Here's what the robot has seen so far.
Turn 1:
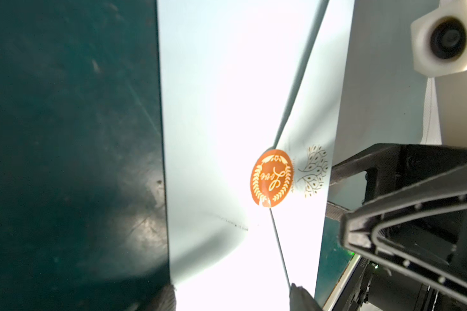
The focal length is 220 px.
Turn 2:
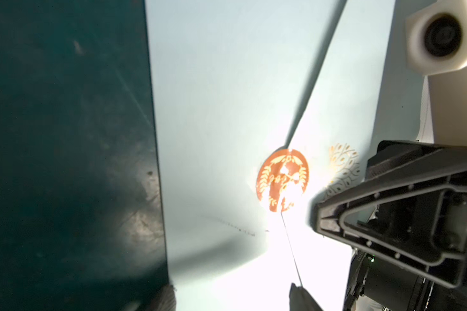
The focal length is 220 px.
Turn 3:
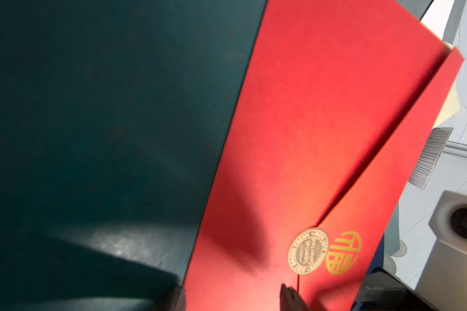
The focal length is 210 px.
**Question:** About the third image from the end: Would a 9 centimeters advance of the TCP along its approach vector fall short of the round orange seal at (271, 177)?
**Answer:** No

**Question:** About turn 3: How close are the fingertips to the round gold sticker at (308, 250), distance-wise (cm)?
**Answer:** 4.2

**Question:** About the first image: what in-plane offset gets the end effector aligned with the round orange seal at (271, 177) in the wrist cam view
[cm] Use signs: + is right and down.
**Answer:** +2.1, -3.2

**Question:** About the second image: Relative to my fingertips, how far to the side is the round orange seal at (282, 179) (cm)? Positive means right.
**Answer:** +2.6

